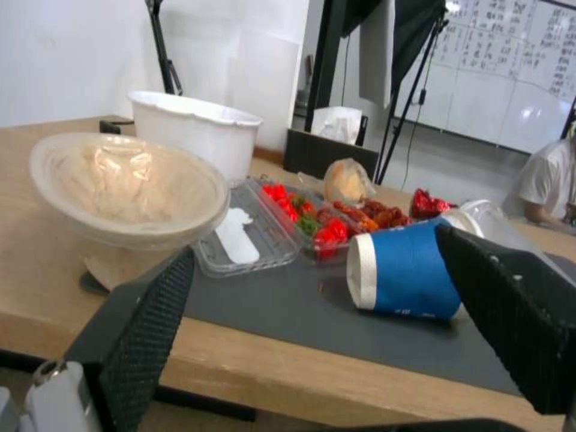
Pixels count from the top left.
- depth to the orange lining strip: no orange lining strip in view
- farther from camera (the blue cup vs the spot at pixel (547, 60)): the spot at pixel (547, 60)
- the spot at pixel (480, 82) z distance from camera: 241.9 cm
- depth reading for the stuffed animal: not in frame
